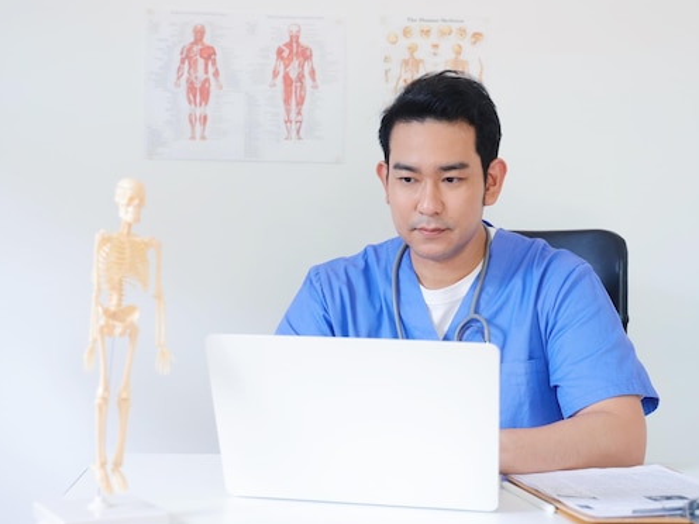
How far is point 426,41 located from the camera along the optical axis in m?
2.48

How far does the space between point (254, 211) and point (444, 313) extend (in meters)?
0.75

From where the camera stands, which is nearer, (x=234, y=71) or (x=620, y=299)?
(x=620, y=299)

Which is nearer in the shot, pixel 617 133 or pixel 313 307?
pixel 313 307

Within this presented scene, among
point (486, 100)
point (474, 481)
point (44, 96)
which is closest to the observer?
point (474, 481)

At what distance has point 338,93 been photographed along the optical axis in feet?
8.07

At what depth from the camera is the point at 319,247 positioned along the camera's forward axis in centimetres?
247

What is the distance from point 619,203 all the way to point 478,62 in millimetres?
491

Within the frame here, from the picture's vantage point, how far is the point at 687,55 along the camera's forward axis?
2.55 metres

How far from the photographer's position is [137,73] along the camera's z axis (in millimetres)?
2412

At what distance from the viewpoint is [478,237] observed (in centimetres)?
189

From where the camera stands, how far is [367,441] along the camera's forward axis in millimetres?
1152

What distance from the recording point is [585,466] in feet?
4.91

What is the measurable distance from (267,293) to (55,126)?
2.09 feet

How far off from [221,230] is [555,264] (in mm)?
912

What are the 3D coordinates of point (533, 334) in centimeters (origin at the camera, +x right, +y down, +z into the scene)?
(32, 13, 180)

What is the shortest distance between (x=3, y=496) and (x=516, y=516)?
161cm

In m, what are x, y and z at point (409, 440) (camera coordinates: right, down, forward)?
(0.07, 0.20, 1.14)

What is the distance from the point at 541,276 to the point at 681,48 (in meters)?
1.02

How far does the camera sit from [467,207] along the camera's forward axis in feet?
5.90

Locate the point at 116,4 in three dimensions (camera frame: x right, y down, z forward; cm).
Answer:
(-55, -61, 240)

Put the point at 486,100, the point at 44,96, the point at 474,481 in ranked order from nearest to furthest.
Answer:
the point at 474,481, the point at 486,100, the point at 44,96

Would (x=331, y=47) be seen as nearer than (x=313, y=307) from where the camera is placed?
No
